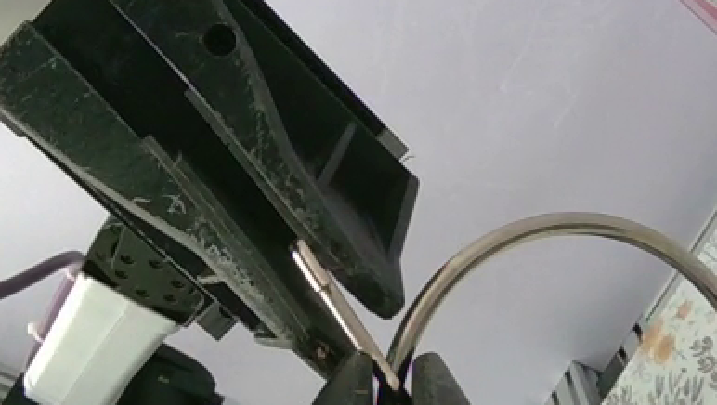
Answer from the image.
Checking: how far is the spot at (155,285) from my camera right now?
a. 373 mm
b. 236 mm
a
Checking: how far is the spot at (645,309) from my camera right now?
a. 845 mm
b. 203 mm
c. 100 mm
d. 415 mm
a
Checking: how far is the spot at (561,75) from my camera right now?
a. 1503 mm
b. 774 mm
b
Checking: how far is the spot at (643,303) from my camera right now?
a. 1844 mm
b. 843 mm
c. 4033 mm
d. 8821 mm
b
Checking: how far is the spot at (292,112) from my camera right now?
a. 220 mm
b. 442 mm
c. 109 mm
a
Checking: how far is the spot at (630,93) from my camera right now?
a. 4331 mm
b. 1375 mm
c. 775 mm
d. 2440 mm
c
